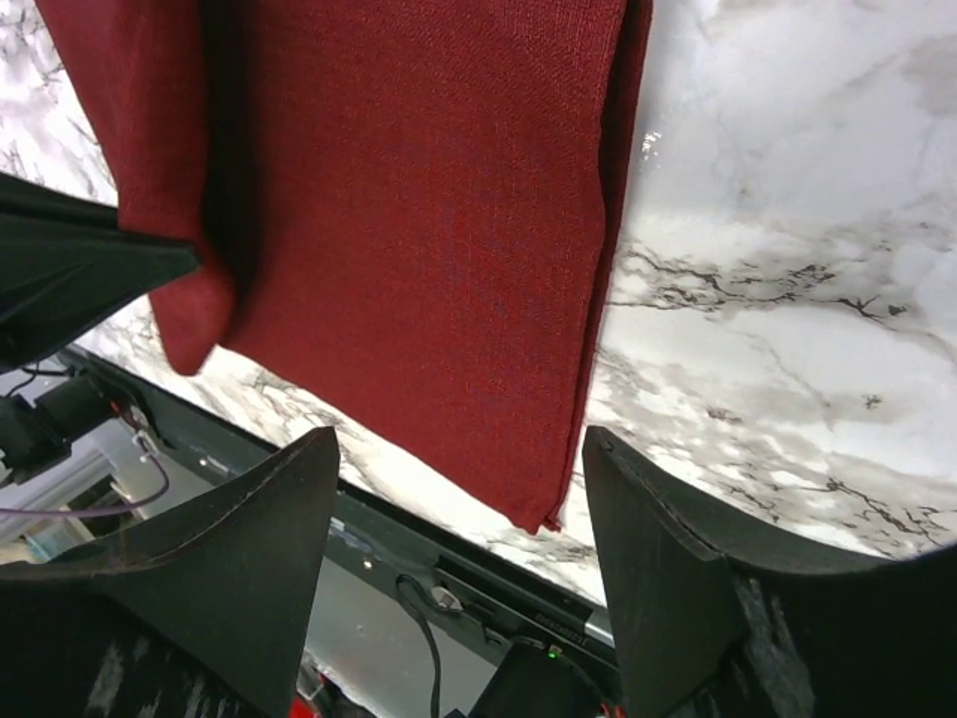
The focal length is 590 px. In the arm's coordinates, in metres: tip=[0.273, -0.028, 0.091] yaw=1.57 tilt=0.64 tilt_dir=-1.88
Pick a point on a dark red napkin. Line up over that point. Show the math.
Dark red napkin: pixel (391, 175)
Spot straight below the gripper: (595, 300)
Gap right in the picture ≈ -0.087 m
Gap up in the picture ≈ 0.024 m
Picture right, in the arm's axes = (cos(yaw), sin(yaw)) = (cos(1.57), sin(1.57)) = (0.001, 1.000)
Picture up, in the arm's axes = (-sin(yaw), cos(yaw)) = (-1.000, 0.001)
Move = gap right · picture right + gap up · picture up = -0.087 · (0.001, 1.000) + 0.024 · (-1.000, 0.001) = (-0.024, -0.087) m
Goal = tip + move = (0.273, -0.028) + (-0.024, -0.087) = (0.249, -0.115) m
Length of the move = √((-0.024)² + (-0.087)²) = 0.090 m
Lined up before the move (within 0.02 m)? 0.090 ≥ 0.02, so no
